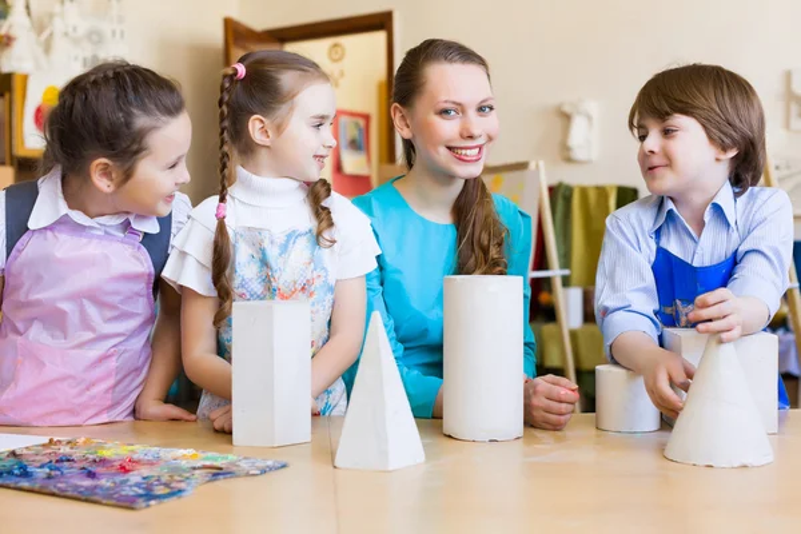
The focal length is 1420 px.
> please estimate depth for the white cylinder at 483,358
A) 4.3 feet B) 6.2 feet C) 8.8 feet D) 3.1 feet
B
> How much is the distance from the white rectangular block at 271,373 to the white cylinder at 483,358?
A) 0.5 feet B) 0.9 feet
B
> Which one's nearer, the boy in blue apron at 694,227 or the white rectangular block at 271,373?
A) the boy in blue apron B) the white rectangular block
B
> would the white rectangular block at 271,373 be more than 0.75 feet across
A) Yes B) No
B
